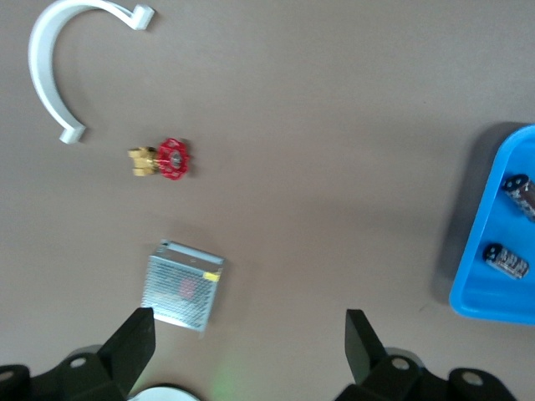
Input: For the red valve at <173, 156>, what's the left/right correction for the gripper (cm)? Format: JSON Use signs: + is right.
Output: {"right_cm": -10.8}
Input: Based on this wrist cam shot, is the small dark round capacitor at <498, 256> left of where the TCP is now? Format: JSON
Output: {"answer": false}
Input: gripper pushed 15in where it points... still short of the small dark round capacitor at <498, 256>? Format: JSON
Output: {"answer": false}
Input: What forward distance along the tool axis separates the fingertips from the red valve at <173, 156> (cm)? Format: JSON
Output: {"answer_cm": 24.1}
